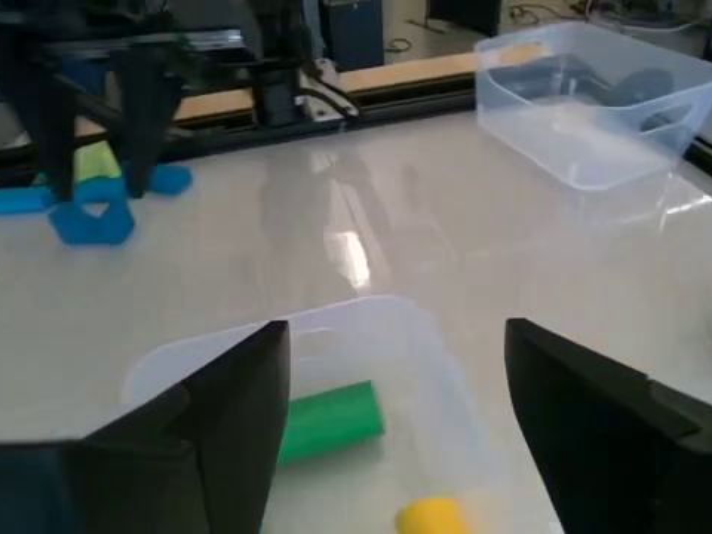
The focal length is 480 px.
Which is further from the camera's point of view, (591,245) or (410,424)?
(591,245)

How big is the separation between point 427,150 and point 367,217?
128 mm

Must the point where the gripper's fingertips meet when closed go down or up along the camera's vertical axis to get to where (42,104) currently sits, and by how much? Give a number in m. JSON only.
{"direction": "up", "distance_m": 0.104}

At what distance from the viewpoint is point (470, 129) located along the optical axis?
0.526m

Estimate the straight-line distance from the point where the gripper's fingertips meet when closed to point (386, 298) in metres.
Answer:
0.124

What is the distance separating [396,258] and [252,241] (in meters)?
0.125

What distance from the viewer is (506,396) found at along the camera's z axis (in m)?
0.283

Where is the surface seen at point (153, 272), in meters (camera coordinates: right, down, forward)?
(-0.166, 0.004, 0.389)

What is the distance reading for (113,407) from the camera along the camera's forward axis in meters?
0.295

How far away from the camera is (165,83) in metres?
0.252

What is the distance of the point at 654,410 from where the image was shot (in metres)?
0.066

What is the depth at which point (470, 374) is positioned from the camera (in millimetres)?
296

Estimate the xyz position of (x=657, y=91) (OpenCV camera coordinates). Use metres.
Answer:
(0.290, -0.169, 0.461)

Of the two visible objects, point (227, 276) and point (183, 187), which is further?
point (183, 187)

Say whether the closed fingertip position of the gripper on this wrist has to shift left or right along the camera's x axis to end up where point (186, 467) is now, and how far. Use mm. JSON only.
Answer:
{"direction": "left", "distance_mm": 28}

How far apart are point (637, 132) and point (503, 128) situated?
0.129m

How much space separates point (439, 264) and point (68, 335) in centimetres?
27.9

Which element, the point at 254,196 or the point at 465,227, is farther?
the point at 254,196

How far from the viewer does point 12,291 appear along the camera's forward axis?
0.383 m

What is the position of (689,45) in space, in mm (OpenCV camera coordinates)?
(1930, -1286, 2785)

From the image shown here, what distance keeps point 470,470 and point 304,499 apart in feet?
0.287

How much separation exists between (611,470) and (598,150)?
15.78 inches

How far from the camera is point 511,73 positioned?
531 millimetres

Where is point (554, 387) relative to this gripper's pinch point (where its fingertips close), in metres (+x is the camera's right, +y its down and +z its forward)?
(0.026, 0.003, -0.026)

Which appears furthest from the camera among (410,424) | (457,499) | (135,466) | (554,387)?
(410,424)

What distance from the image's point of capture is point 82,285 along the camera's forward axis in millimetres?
383

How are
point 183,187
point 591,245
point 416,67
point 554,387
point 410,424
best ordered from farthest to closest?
point 416,67 → point 183,187 → point 591,245 → point 410,424 → point 554,387
